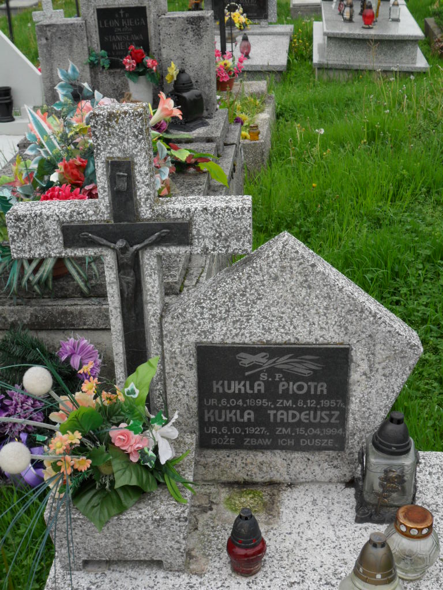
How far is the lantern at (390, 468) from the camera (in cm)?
221.6
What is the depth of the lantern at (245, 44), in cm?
741.0
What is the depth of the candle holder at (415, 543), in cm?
204.2
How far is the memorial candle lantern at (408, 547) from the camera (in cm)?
204.2
